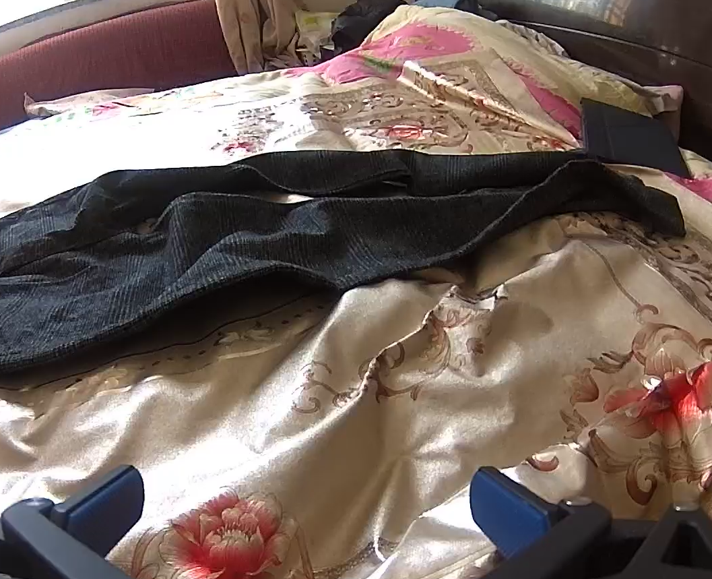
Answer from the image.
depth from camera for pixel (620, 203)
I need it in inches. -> 18.8 inches
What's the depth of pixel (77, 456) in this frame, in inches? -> 9.2 inches
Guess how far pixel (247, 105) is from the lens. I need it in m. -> 0.895 metres
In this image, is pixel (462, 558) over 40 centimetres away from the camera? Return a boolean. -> false
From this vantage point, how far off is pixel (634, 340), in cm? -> 31.6 centimetres
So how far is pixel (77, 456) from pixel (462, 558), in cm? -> 20.6 centimetres
